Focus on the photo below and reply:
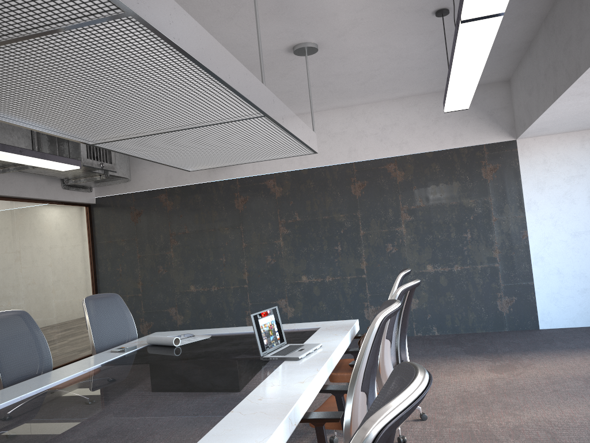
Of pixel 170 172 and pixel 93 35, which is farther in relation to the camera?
pixel 170 172

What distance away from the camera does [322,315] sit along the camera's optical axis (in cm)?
747

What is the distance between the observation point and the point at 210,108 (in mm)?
3147

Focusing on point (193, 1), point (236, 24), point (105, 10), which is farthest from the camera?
point (236, 24)

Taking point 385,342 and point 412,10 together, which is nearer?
point 385,342

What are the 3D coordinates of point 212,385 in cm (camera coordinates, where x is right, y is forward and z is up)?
(-42, 263, -84)

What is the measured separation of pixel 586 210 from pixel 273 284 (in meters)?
4.38

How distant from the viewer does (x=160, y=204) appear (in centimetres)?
813

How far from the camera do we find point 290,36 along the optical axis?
4726 mm

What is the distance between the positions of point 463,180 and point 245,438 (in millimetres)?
5918

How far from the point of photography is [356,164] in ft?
24.2

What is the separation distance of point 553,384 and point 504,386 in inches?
16.1

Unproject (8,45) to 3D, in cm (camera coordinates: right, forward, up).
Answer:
(-113, 201, 69)

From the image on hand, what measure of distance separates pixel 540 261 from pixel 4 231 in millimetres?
7057

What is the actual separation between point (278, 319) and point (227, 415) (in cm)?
132

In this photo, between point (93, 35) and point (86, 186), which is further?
point (86, 186)

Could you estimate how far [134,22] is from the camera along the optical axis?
1921 millimetres

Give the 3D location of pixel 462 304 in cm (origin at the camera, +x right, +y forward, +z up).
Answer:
(229, 700, -113)

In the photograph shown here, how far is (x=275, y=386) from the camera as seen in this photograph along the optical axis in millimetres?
2476

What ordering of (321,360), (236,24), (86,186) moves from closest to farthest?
(321,360), (236,24), (86,186)

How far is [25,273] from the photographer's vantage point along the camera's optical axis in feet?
22.7

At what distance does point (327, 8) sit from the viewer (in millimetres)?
4253

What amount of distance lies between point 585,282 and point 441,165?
93.8 inches
